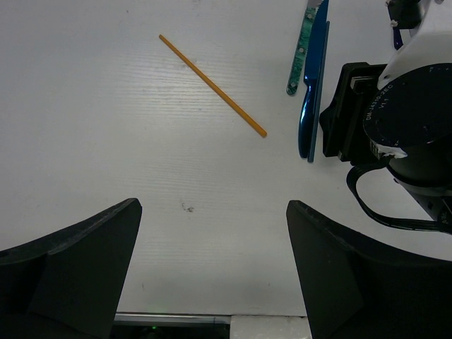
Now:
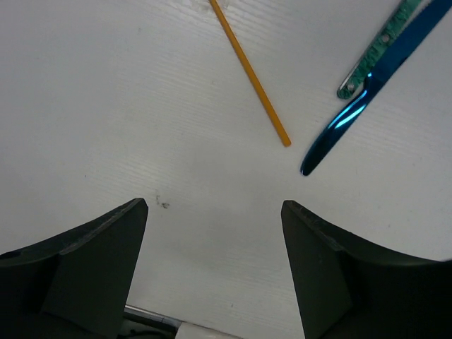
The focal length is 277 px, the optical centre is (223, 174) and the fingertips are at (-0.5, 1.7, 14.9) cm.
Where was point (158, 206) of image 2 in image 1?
[185, 211]
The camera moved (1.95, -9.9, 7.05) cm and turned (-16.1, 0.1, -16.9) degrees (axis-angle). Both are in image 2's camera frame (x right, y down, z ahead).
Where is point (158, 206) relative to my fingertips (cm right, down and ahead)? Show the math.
Same point in image 1: (185, 211)
Lens distortion: small
Without the rotation = (185, 211) rotated by (16.1, -0.1, 16.9) degrees = (187, 121)
Shift in y = 121 - 206 = -85 px
Pixels from centre = 121 - 174 = -53 px
Depth = (focal length × move down - pixels from centre × move ahead) / shift = (277 × (-9.9) - (-53) × 7.05) / (-85) = (-2742.3 - (-373.65)) / (-85) = -2368.65 / (-85) = 27.9 cm
Right of the camera = (x - centre x) × depth / focal length = (158 - 223) × 27.9 / 277 = -6.5 cm
Down from the camera = (y - centre y) × depth / focal length = (206 - 174) × 27.9 / 277 = 3.2 cm
From the fingertips = (right, down, depth) - fingertips = (-6.5, 3.2, 27.9) - (-0.5, 1.7, 14.9) = (-6.0, 1.5, 13.0) cm
Is that point where the fingertips would close? no
